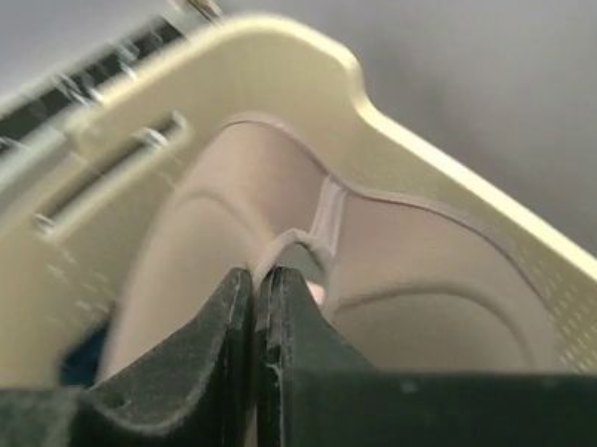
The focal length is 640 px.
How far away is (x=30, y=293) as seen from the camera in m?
0.38

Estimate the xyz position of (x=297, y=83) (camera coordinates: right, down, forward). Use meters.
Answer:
(-0.001, -0.086, 0.392)

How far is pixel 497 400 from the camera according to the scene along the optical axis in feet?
0.11

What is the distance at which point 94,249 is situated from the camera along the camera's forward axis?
1.329 ft

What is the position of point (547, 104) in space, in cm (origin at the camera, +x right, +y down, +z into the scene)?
(15.1, -7.3, 38.9)

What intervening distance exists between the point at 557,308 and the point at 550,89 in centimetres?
12.9

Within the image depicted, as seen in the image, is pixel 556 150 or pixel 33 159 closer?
pixel 33 159

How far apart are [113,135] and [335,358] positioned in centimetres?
30.3

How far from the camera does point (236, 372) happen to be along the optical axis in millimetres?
85

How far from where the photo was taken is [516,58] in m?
0.39

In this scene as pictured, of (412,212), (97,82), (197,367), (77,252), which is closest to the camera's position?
(197,367)

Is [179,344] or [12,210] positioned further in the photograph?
[12,210]

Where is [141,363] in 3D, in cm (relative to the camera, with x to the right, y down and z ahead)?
(-2.2, 1.9, 8.9)

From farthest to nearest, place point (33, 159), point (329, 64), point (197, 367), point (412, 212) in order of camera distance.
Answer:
point (329, 64) > point (33, 159) > point (412, 212) > point (197, 367)

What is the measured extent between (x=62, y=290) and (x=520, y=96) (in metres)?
0.31

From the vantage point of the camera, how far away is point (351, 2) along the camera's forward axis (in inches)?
19.38

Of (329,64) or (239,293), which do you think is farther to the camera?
(329,64)

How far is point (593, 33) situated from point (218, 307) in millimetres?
299

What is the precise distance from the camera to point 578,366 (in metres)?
0.38

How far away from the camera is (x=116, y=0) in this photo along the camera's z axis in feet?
2.09

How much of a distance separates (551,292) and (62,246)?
283 mm

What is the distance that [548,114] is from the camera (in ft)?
1.29

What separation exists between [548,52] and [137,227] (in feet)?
0.90
